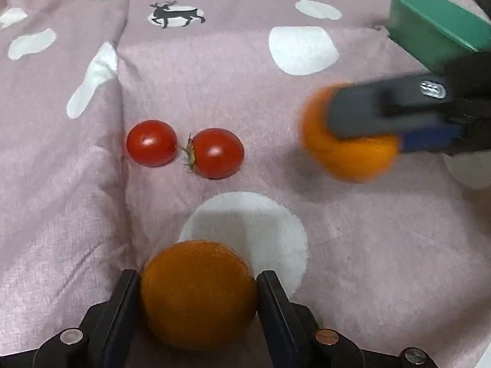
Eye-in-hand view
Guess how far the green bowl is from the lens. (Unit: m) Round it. 0.19
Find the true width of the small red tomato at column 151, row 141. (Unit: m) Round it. 0.03
